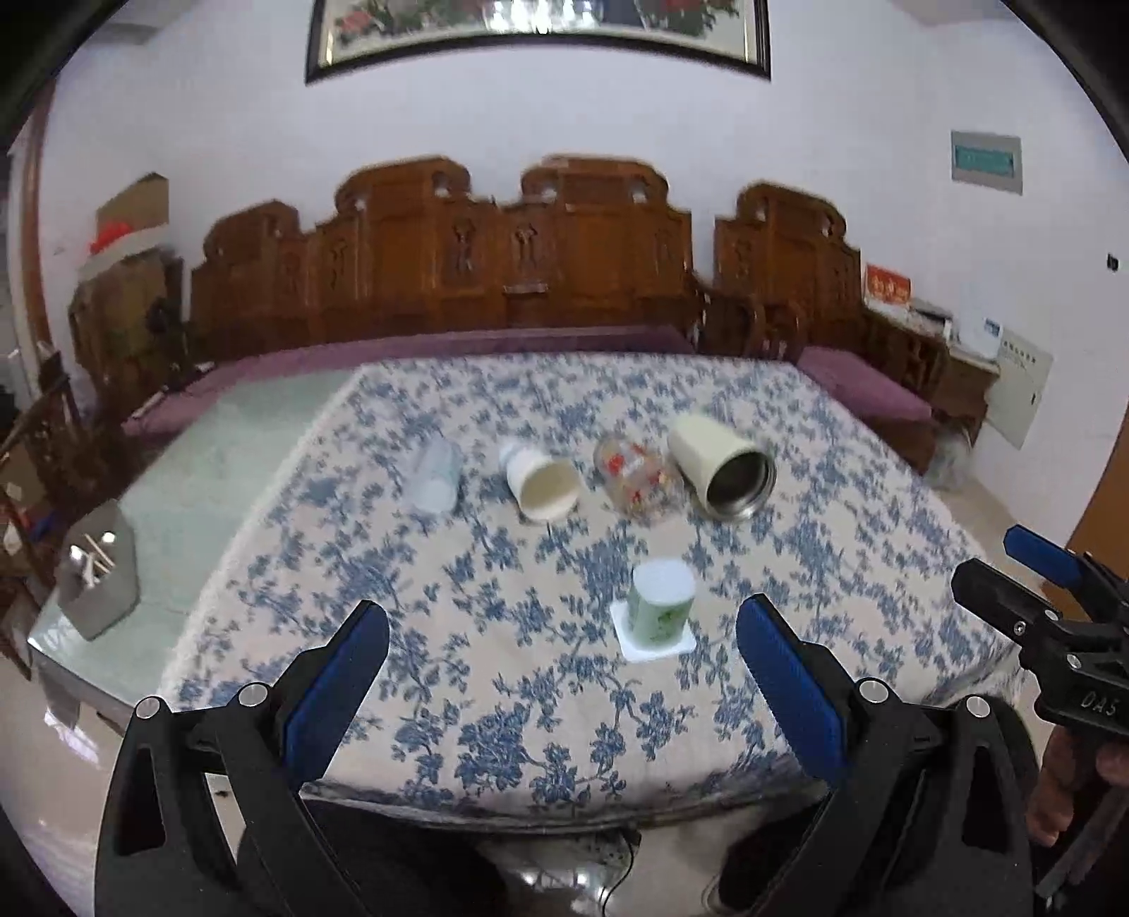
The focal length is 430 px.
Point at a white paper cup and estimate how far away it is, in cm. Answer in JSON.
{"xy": [547, 485], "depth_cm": 44.7}
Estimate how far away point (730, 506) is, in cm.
46.8
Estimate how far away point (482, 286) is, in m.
1.406
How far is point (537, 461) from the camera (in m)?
0.436
